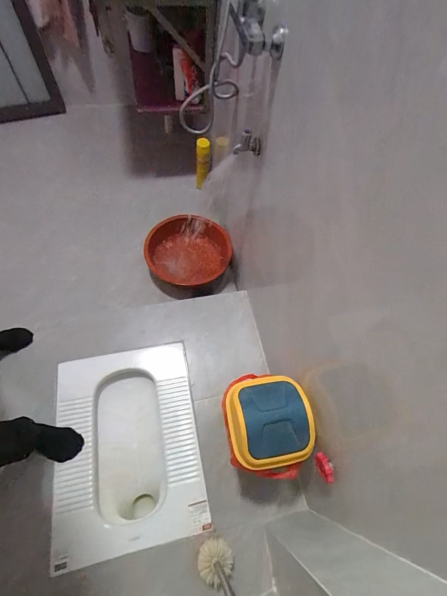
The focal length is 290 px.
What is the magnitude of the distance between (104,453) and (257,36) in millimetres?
1232

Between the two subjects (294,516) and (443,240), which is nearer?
(294,516)

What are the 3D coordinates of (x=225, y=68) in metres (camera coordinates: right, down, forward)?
(0.006, -0.664, 0.846)

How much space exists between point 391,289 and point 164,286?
92.3cm

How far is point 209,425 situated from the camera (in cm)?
98.0

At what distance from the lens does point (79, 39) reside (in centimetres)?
145.6

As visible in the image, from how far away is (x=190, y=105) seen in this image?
1247 mm

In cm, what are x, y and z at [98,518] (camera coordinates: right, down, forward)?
(-36.2, 63.7, 84.6)

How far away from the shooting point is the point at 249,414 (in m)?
0.695

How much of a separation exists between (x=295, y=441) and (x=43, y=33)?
221.1 cm

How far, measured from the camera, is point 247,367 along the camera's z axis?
42.39 inches

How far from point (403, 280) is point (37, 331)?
4.505ft

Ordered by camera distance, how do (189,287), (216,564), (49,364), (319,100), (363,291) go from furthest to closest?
(189,287), (363,291), (49,364), (319,100), (216,564)

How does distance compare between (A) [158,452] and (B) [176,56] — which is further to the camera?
(B) [176,56]

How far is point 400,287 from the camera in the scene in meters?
1.106

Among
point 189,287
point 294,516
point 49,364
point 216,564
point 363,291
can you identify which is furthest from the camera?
point 189,287

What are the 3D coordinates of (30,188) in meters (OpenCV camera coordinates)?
(-1.117, -0.638, 1.701)

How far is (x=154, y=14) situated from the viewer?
1032 millimetres

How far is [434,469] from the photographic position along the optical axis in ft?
2.615

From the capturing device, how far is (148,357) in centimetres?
107.8

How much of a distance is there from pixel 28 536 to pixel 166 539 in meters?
0.369

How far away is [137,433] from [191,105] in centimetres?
131.6

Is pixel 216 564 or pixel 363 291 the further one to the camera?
pixel 363 291
